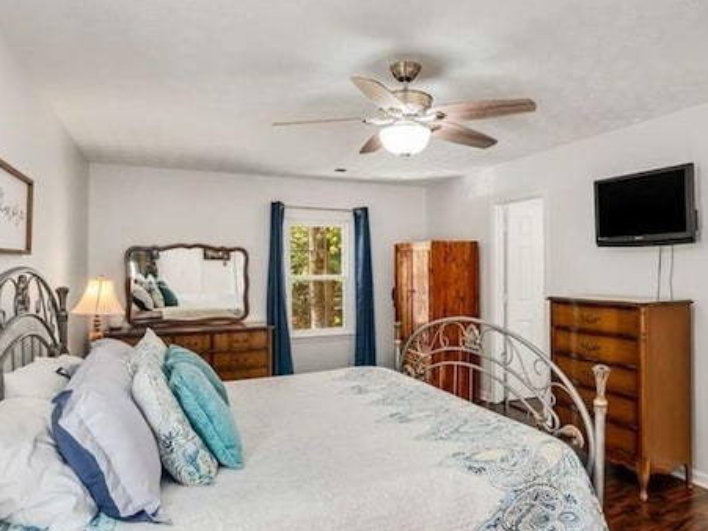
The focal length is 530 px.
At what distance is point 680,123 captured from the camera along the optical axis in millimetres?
3294

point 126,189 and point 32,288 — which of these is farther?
point 126,189

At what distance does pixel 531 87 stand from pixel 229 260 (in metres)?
3.49

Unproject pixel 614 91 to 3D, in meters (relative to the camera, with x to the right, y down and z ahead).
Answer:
(1.49, -0.99, 2.93)

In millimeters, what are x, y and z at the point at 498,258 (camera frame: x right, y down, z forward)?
(1420, -68, 5083)

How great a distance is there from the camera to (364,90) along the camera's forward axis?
221 cm

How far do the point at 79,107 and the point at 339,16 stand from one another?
1.99 metres

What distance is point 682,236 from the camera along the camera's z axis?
3.14 metres

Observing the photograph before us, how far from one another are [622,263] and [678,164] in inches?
30.7

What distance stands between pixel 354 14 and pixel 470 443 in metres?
1.73

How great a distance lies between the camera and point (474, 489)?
1.73 meters

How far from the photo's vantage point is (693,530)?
102 inches

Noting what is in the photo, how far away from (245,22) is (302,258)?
12.2 ft

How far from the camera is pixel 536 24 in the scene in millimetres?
2134

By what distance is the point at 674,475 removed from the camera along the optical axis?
3.27 meters

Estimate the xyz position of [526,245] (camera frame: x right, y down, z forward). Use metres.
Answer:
(1.75, -0.20, 5.23)

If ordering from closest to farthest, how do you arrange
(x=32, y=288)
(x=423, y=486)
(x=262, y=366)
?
1. (x=423, y=486)
2. (x=32, y=288)
3. (x=262, y=366)

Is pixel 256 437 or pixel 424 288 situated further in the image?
pixel 424 288

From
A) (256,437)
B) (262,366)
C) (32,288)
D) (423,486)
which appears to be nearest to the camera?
(423,486)

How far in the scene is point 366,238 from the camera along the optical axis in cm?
586

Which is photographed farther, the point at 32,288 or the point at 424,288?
the point at 424,288

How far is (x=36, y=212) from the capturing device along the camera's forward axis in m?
2.90

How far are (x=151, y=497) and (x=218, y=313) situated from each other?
12.8 ft
